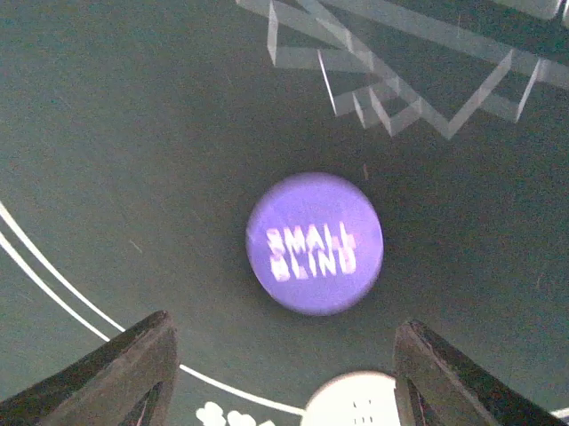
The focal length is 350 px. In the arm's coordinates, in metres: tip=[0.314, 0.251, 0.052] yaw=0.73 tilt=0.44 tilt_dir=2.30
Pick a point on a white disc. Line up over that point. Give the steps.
White disc: pixel (356, 402)
Spot straight below the gripper: (289, 308)
Offset right in the picture: about 0.025 m
Offset up in the picture: about -0.035 m
Picture right, in the arm's axes = (cos(yaw), sin(yaw)) = (cos(0.73), sin(0.73)) = (0.745, 0.667)
Picture up, in the arm's axes = (-sin(yaw), cos(yaw)) = (-0.667, 0.745)
Move = offset right * picture right + offset up * picture up = 0.025 * (0.745, 0.667) + (-0.035) * (-0.667, 0.745) = (0.042, -0.009) m
Goal = tip + move = (0.314, 0.251) + (0.042, -0.009) = (0.356, 0.242) m
Distance to move = sqrt(0.042^2 + (-0.009)^2) = 0.043 m
Already lined up (within 0.02 m)? 0.043 >= 0.02, so no
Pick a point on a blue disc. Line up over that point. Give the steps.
Blue disc: pixel (313, 242)
Spot straight below the gripper: (289, 308)
Offset right in the picture: about 0.008 m
Offset up in the picture: about 0.024 m
Picture right, in the arm's axes = (cos(yaw), sin(yaw)) = (cos(0.73), sin(0.73)) = (0.745, 0.667)
Picture up, in the arm's axes = (-sin(yaw), cos(yaw)) = (-0.667, 0.745)
Move = offset right * picture right + offset up * picture up = 0.008 * (0.745, 0.667) + 0.024 * (-0.667, 0.745) = (-0.010, 0.023) m
Goal = tip + move = (0.314, 0.251) + (-0.010, 0.023) = (0.304, 0.274) m
Distance to move = sqrt((-0.010)^2 + 0.023^2) = 0.025 m
Already lined up (within 0.02 m)? 0.025 >= 0.02, so no
